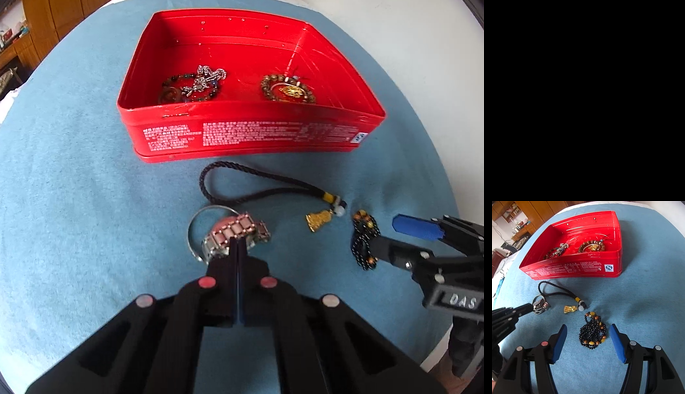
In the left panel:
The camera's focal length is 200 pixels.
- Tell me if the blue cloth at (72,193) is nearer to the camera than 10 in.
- yes
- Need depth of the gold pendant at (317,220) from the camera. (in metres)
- 0.169 m
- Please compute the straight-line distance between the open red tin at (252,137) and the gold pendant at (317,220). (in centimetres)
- 9.1 cm
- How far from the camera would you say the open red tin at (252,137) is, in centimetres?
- 15.9 cm
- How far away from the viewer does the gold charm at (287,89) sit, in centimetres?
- 22.5 cm
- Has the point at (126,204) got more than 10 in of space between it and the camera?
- no
